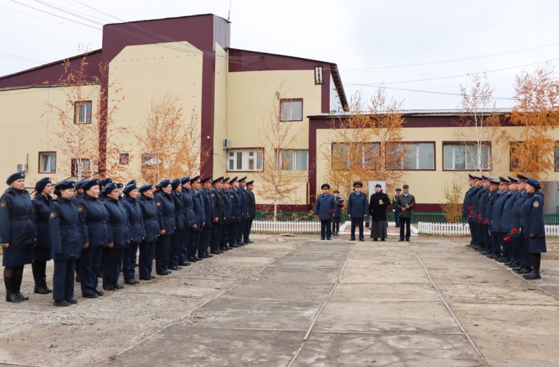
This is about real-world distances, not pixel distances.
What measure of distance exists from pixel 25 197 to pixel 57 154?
28.2 m

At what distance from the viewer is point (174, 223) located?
11.3 metres

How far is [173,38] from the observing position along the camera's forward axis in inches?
1258

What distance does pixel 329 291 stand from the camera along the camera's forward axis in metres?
9.05

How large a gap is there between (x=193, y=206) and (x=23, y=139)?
27624 millimetres

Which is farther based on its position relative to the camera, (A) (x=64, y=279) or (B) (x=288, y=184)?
(B) (x=288, y=184)

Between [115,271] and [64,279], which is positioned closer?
[64,279]

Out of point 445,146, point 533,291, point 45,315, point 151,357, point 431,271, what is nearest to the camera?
point 151,357

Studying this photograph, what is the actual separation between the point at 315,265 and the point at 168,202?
3.82 meters

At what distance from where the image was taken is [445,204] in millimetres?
26438

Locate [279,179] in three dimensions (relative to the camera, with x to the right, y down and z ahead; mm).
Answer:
(-17, -200, 28359)

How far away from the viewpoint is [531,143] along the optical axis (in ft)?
87.0

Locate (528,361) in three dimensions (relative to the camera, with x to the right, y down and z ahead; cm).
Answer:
(252, 180, 516)

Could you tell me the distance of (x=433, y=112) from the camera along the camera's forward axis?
2939 cm

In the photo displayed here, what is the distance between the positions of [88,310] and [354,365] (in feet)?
14.5

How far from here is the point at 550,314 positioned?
7.24 metres

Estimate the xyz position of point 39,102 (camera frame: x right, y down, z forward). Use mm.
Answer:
(-16446, -5558, 34938)

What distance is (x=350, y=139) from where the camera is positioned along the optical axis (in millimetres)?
28531

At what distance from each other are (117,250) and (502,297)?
681 centimetres

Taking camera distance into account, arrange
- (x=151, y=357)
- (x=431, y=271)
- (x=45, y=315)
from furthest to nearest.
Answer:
(x=431, y=271) → (x=45, y=315) → (x=151, y=357)

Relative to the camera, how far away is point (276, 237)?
20.3 metres

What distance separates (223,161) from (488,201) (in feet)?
69.0

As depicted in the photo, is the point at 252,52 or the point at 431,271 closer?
the point at 431,271
